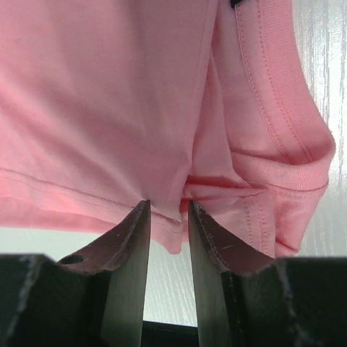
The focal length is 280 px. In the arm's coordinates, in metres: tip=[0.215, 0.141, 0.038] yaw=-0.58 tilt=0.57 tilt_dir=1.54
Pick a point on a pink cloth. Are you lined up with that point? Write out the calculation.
Pink cloth: pixel (81, 94)
Where the gripper would land: (173, 201)
Offset right in the image ~ -0.057 m
Offset up in the image ~ 0.055 m
Image right, in the arm's axes = (cos(yaw), sin(yaw)) = (cos(-0.58), sin(-0.58)) = (0.836, -0.548)
Image up, in the arm's axes = (-sin(yaw), cos(yaw)) = (0.548, 0.836)
Move = offset right * image right + offset up * image up = -0.057 * (0.836, -0.548) + 0.055 * (0.548, 0.836) = (-0.018, 0.077) m
New position = tip + move = (0.215, 0.141) + (-0.018, 0.077) = (0.197, 0.218) m
Distance to move = sqrt((-0.018)**2 + 0.077**2) = 0.079 m
Lined up (within 0.02 m)? 0.079 >= 0.02, so no
